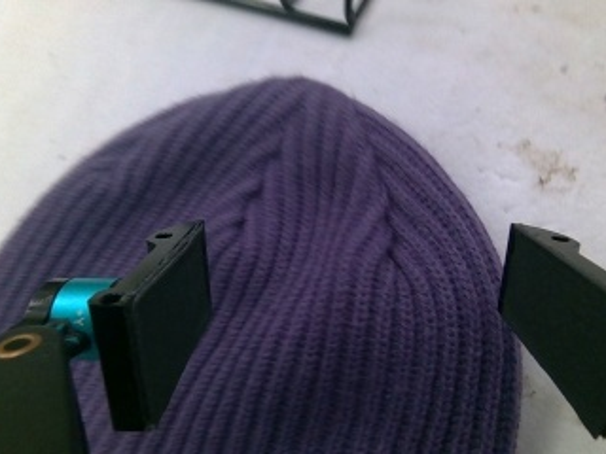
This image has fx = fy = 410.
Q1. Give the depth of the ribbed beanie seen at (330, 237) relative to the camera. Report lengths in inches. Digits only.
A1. 5.1

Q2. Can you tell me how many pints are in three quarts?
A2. Six pints

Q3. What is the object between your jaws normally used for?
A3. It looks like a beanie, which is worn to keep the head warm.

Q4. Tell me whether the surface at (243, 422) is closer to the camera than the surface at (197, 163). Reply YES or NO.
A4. YES

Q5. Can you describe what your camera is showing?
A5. A purple ribbed knit item that looks like a beanie lies on a marked white surface between two black gripper jaws, with part of a black wire-like object at the top edge.

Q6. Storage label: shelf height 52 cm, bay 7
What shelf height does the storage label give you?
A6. The label gives a shelf height of 52 cm.

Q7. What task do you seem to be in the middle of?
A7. Reaching to grasp a knit hat

